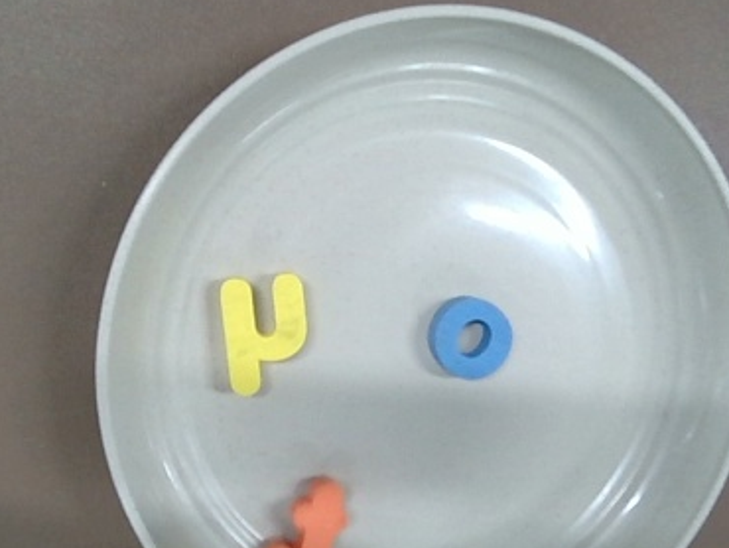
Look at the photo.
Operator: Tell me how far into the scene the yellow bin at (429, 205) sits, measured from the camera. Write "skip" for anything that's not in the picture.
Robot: skip
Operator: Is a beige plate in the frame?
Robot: Yes.
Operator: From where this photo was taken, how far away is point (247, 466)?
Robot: Around 22.4 cm.
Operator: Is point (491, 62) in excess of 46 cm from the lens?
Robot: No.
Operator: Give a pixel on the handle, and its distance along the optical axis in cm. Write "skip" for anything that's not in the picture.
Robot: skip
